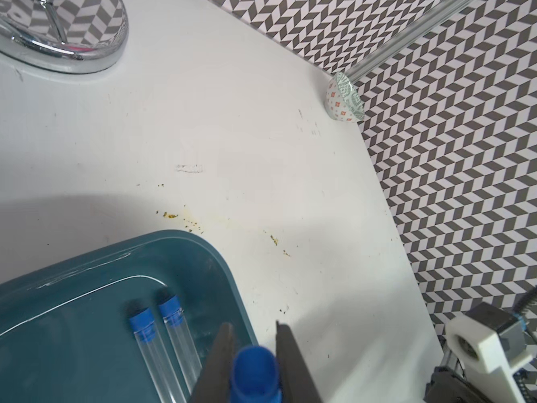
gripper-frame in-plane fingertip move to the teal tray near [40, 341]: Left 4.9 inches, then down 3.0 inches.
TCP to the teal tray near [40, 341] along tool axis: 1.7 inches.
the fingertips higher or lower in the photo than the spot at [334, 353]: Higher.
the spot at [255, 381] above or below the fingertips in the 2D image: Below.
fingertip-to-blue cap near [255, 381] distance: 0.9 inches.
